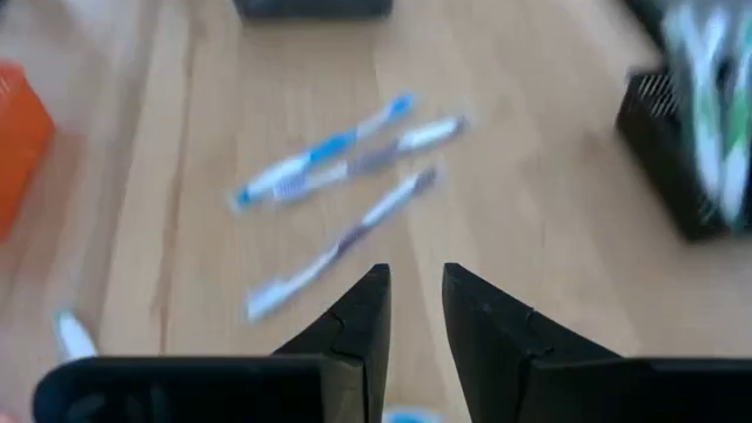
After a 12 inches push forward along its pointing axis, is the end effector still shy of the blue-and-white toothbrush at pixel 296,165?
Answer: No
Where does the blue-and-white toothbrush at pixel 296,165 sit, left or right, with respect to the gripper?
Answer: Left
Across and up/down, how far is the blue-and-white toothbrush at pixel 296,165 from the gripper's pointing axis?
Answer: Left by 3.2 inches / down by 0.8 inches
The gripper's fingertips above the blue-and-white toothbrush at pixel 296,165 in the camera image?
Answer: No
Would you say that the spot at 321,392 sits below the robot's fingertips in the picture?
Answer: Yes
